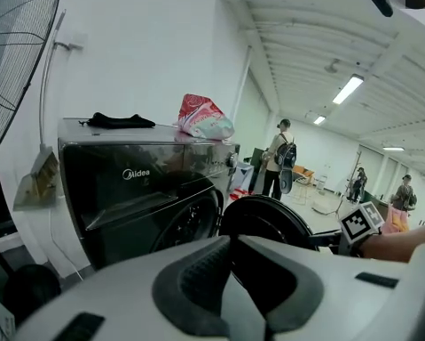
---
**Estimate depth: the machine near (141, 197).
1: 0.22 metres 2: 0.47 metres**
1: 0.22 metres

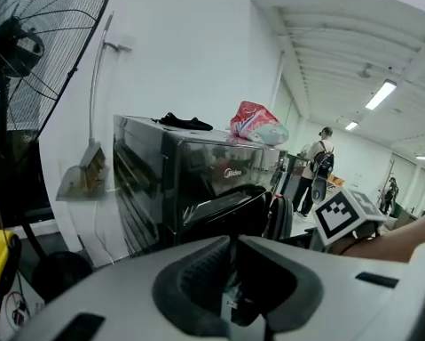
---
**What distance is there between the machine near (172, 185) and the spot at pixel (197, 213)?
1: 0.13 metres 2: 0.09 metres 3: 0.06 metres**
3: 0.06 metres

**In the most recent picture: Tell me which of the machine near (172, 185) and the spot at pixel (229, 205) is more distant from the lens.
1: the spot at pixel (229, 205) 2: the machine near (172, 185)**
1: the spot at pixel (229, 205)

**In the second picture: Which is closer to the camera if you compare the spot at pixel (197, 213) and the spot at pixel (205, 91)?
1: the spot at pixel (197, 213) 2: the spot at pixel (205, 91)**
1: the spot at pixel (197, 213)

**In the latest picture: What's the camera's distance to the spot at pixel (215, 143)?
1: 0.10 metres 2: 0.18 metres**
2: 0.18 metres

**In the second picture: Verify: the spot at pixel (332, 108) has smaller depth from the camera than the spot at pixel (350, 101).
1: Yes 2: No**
2: No

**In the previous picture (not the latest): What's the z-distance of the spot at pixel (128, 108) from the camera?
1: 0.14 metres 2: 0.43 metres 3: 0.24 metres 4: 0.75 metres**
4: 0.75 metres

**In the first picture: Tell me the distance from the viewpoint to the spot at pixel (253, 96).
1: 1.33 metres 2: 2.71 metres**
2: 2.71 metres

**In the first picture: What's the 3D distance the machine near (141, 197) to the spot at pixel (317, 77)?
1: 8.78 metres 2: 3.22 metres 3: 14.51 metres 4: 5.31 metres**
2: 3.22 metres

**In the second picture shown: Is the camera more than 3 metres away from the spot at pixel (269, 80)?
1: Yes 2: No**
2: No

